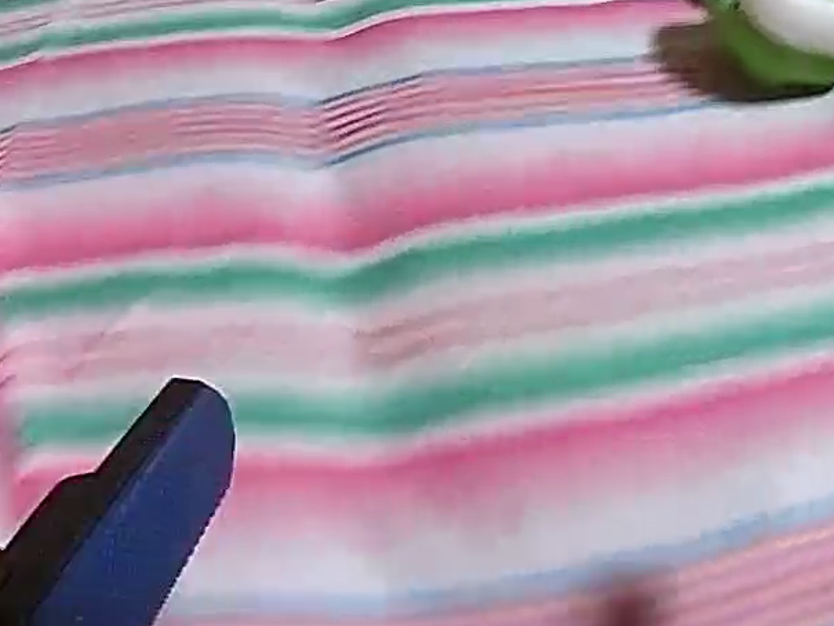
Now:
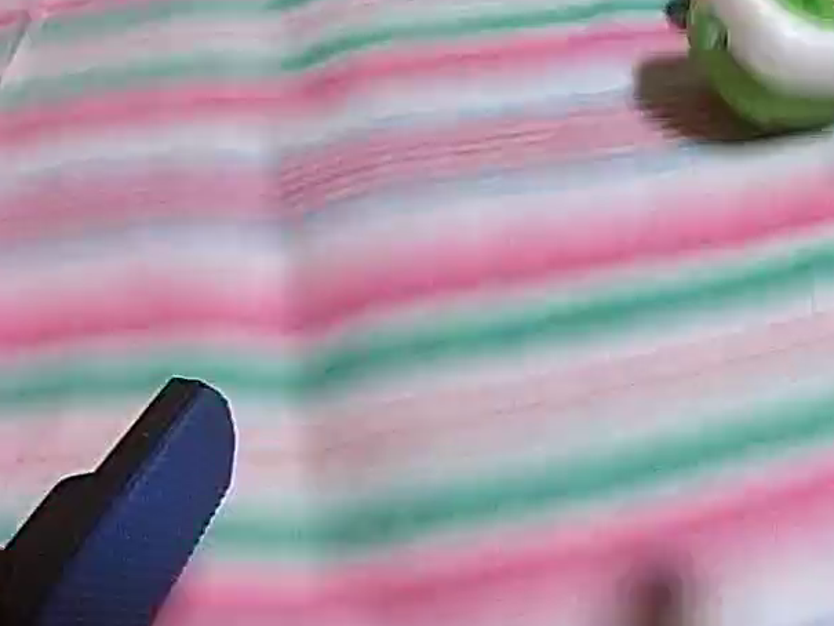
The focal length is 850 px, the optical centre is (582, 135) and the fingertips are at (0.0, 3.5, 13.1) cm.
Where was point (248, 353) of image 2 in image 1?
[296, 267]
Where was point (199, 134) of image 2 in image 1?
[244, 79]
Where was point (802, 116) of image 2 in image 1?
[806, 79]
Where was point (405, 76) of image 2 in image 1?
[443, 34]
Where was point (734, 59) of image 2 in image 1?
[746, 20]
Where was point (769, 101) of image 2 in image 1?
[778, 59]
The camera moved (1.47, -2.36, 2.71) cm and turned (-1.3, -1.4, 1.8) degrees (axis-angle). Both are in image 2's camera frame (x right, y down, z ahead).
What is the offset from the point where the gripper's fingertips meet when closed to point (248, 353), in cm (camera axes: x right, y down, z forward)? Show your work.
Match in image 1: (296, 267)
Lens distortion: too large to triangulate
Depth by eye ~ 20.8 cm
Right of the camera ~ -8.9 cm
Down from the camera ~ 5.8 cm
From the fingertips = (right, down, depth) - fingertips = (-8.9, 5.8, 20.8) - (0.0, 3.5, 13.1) = (-8.9, 2.3, 7.7) cm
Between the fingers? no
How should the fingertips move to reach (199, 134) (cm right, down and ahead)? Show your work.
Match in image 1: (244, 79)
Lens distortion: too large to triangulate
Depth by eye ~ 26.9 cm
Right of the camera ~ -13.1 cm
Down from the camera ~ 0.0 cm
From the fingertips = (right, down, depth) - fingertips = (-13.1, 0.0, 26.9) - (0.0, 3.5, 13.1) = (-13.1, -3.5, 13.8) cm
Between the fingers? no
